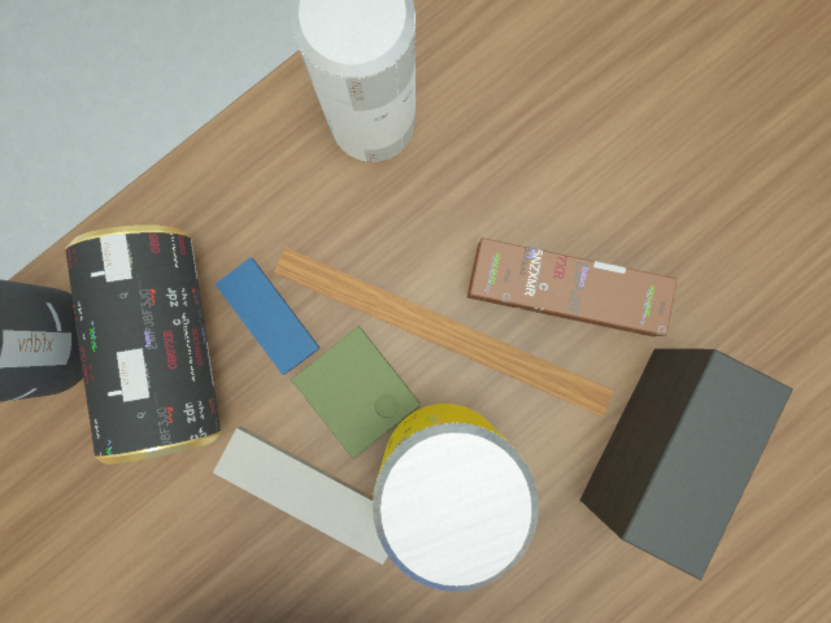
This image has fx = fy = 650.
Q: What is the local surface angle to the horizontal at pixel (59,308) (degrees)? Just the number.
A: 90
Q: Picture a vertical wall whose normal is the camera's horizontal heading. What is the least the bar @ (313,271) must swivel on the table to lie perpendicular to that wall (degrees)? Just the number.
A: 65
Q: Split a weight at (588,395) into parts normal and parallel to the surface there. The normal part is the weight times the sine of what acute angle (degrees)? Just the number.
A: 90
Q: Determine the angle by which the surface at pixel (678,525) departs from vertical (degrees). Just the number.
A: 90
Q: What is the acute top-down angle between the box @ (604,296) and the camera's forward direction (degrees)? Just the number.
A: 77
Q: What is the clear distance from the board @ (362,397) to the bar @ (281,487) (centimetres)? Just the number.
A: 1.6
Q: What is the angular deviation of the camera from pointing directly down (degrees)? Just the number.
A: 3
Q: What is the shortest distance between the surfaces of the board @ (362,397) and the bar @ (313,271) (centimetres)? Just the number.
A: 0.9
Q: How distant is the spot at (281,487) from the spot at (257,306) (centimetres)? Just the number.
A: 10.8
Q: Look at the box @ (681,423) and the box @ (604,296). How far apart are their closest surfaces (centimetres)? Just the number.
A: 0.7
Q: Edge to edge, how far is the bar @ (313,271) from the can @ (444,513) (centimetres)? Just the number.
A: 2.8
